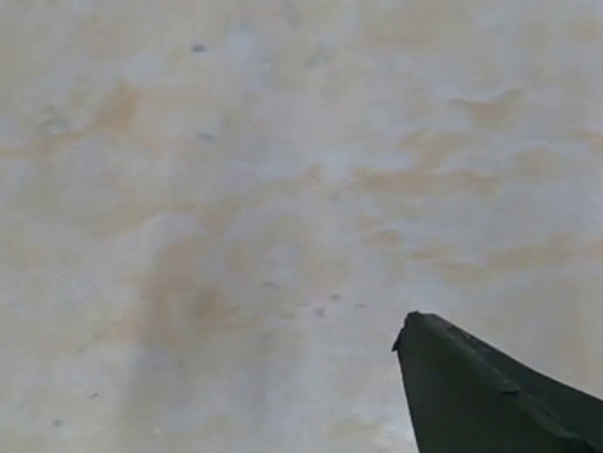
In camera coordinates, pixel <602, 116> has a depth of 11.7 in.
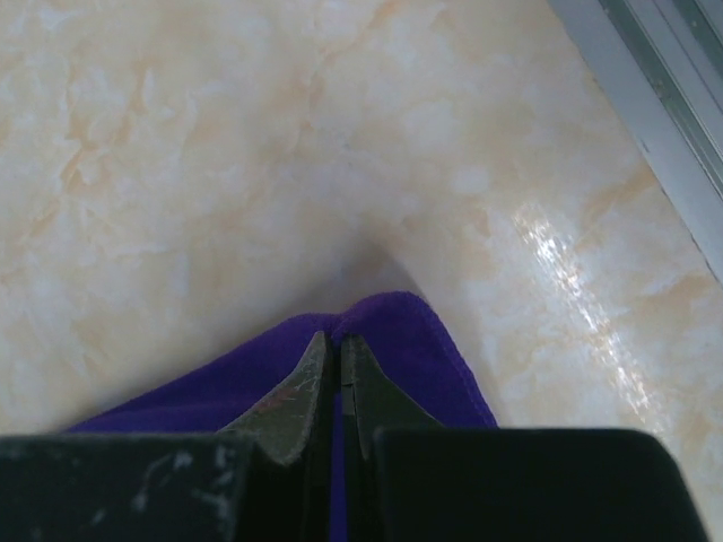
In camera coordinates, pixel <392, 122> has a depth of 8.9 in.
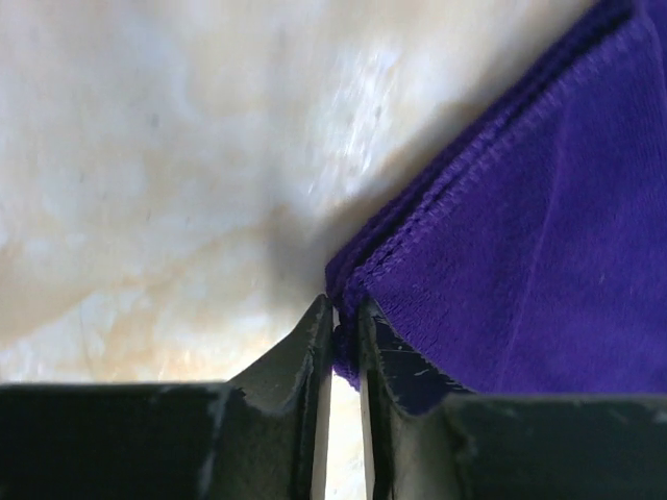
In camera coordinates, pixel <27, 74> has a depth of 4.0 in.
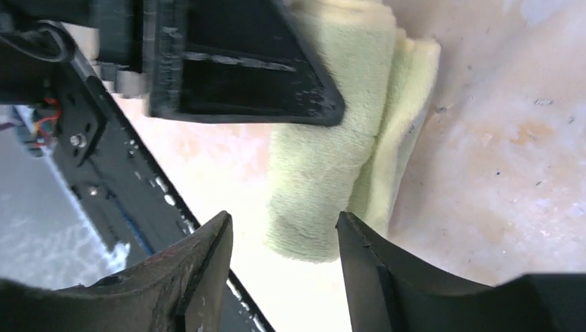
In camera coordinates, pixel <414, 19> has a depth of 6.5 in.
